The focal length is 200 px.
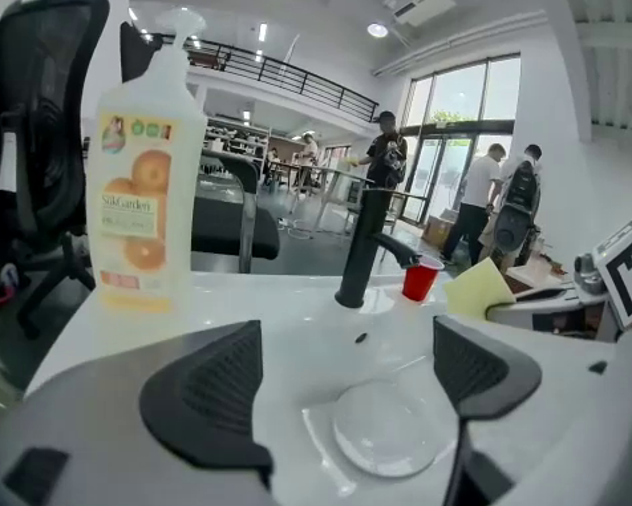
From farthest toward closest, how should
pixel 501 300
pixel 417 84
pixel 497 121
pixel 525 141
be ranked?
pixel 417 84 > pixel 497 121 > pixel 525 141 > pixel 501 300

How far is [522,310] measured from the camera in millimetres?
133

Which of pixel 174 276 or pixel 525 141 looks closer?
pixel 174 276

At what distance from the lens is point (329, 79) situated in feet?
15.245

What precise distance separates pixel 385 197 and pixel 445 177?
4.900 meters

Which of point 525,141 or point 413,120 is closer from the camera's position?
point 525,141

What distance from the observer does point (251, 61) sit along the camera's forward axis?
393.7 centimetres

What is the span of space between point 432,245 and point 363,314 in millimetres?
3608

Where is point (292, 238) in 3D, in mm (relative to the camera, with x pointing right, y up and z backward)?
(-236, 145, -2035)

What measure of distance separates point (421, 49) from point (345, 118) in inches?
114.02

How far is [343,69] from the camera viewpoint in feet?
14.884

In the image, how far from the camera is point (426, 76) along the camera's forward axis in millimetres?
3718

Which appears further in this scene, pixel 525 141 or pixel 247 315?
pixel 525 141

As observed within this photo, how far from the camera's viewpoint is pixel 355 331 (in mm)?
270

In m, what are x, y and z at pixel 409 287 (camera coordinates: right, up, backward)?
(0.174, -0.069, -0.352)

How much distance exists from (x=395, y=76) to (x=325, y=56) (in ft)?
7.331

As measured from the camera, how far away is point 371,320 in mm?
286

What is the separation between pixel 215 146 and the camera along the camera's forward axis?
425.0 centimetres

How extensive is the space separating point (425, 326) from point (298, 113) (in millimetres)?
6304

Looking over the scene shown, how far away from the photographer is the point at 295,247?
1.842m

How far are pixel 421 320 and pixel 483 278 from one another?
0.524 feet

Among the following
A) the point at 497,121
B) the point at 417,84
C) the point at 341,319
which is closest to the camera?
the point at 341,319

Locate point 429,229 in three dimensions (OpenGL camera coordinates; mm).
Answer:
(2154, 420, -3415)
